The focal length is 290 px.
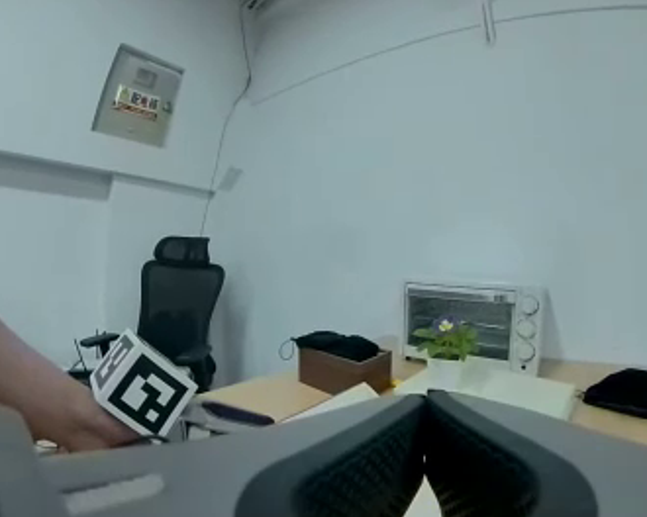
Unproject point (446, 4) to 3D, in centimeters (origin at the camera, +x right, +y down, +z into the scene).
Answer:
(48.5, -122.1, 106.6)

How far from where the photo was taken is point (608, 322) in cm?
62.9

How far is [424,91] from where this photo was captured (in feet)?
3.699

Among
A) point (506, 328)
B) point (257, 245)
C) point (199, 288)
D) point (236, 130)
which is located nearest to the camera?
point (506, 328)

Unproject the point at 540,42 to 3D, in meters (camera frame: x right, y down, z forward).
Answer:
(0.766, -0.867, 0.780)

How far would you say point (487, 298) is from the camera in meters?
0.690

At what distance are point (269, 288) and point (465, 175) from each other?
1.230 metres

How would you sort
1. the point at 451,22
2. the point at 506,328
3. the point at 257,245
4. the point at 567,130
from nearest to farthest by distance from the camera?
the point at 506,328
the point at 567,130
the point at 451,22
the point at 257,245

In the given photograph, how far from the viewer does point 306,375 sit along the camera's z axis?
73.5 cm

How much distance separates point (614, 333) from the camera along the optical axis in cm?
61.3

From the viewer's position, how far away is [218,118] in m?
2.011

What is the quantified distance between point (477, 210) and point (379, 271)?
1.588 ft

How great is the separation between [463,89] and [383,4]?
0.816 metres

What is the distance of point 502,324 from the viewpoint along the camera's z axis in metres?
0.664

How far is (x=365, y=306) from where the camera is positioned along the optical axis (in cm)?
129.1

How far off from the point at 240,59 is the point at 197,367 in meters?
2.044

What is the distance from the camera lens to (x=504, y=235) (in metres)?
0.885

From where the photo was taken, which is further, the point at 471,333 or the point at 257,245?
the point at 257,245

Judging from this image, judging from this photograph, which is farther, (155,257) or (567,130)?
(155,257)

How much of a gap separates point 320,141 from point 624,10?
1.520m

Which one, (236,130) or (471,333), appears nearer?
(471,333)

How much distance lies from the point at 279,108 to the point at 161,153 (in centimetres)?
77.7

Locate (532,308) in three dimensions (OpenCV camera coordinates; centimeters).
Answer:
(50.6, 13.1, 60.5)
